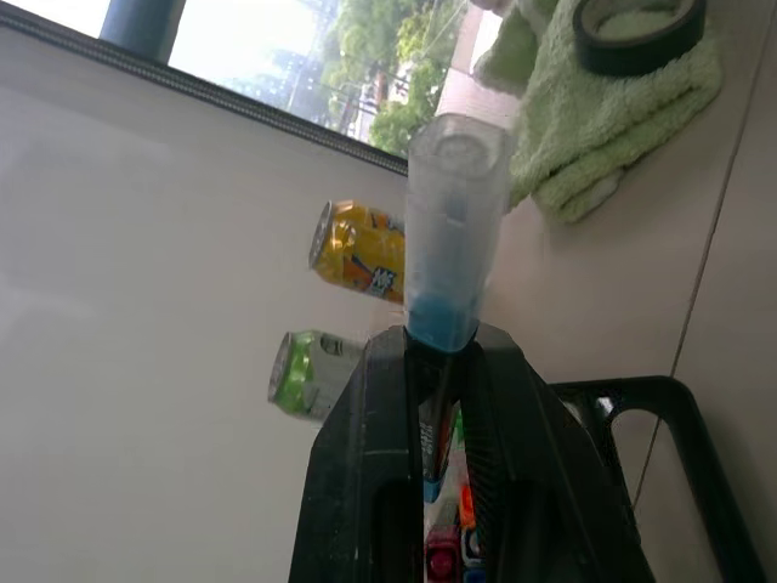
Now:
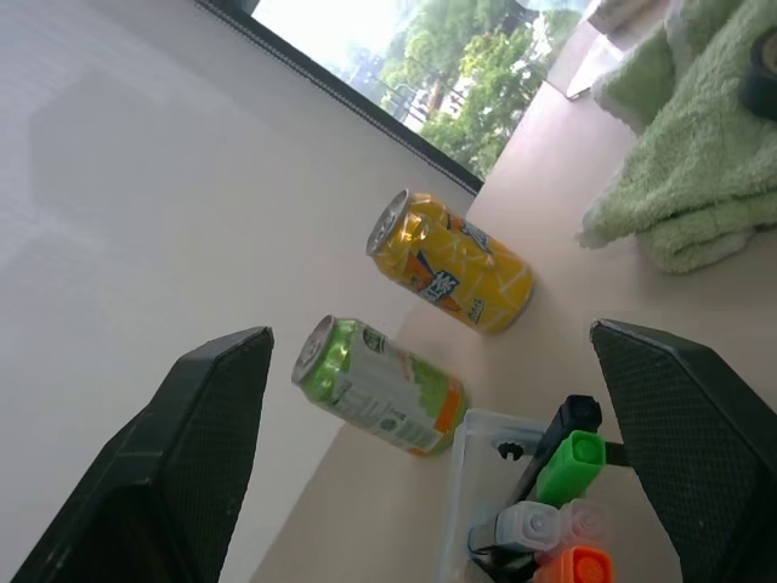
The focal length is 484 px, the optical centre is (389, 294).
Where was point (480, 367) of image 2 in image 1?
hidden
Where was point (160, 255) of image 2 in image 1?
[144, 305]
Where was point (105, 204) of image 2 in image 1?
[81, 271]
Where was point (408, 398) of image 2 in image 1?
hidden
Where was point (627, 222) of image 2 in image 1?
[517, 188]
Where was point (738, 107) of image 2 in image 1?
[579, 68]
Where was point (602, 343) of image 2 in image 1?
on the gripper
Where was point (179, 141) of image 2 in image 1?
[137, 195]
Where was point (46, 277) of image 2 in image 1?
[44, 351]
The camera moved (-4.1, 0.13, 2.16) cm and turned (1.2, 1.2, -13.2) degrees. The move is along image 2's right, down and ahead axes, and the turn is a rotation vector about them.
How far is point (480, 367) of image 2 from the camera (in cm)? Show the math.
Same point in image 1: hidden, so can't triangulate
Estimated depth ≈ 32.1 cm
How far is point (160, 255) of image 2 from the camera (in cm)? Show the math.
Same point in image 1: (144, 305)
Lens distortion: small
Without the rotation = (144, 305) rotated by (-1.2, -1.2, 13.2) degrees = (134, 257)
Disparity in x = 134 − 160 = -26 px
Pixels from centre = 134 − 389 = -255 px
Depth = (focal length × move right − pixels from centre × move ahead) / disparity = (484 × (-4.1) − (-255) × 2.16) / (-26) = (-1984.4 − (-550.8)) / (-26) = -1433.6 / (-26) = 55.1 cm
